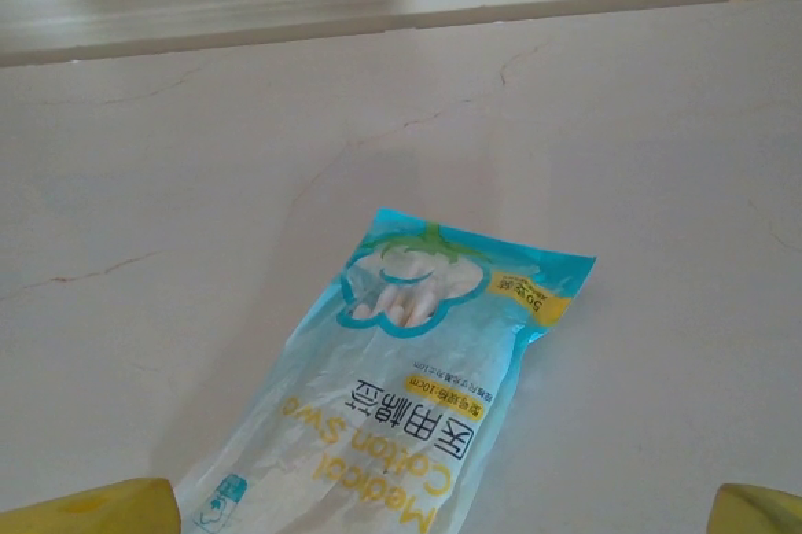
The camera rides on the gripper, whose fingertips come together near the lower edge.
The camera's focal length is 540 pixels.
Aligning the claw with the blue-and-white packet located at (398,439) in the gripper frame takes 1.3 centimeters left and 3.5 centimeters down.
